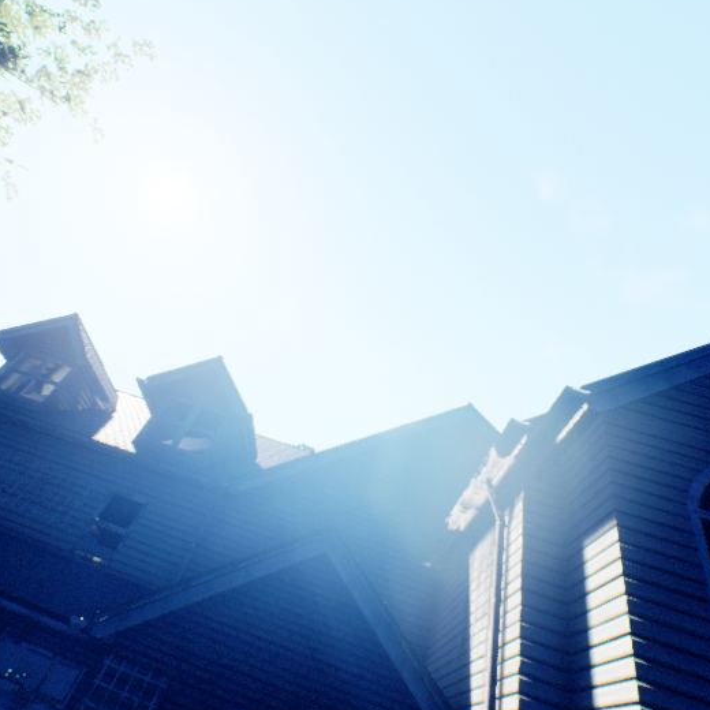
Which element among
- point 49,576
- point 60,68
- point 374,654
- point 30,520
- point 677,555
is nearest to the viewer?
point 677,555

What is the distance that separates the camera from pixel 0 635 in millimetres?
8315

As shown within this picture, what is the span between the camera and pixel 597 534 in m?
4.89

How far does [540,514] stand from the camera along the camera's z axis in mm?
5811

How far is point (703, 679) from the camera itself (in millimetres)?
3751

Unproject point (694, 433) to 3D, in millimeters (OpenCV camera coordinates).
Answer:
(4189, 978, 5510)

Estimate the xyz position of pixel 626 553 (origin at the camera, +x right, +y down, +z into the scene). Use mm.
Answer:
(2678, 1973, 4402)

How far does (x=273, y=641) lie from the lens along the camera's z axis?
21.8 ft

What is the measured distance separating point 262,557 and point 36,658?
10963 millimetres

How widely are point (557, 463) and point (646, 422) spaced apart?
130 centimetres

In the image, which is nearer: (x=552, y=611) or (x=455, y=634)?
(x=552, y=611)

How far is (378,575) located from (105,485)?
684 centimetres

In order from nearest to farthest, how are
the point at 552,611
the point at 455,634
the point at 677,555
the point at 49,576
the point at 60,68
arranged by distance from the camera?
the point at 677,555 < the point at 552,611 < the point at 455,634 < the point at 49,576 < the point at 60,68

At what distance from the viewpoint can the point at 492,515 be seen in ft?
23.3

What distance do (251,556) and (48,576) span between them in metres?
4.86

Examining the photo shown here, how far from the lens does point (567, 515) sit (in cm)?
573

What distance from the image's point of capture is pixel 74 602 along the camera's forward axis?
799 centimetres

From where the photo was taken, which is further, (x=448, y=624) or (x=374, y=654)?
(x=448, y=624)

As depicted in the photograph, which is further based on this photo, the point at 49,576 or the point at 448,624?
the point at 49,576

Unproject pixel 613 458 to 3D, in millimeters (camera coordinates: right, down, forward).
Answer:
(2994, 1202, 5148)

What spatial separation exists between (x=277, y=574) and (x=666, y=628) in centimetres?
539

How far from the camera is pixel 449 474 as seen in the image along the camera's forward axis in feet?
38.2

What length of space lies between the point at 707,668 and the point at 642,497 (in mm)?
1524
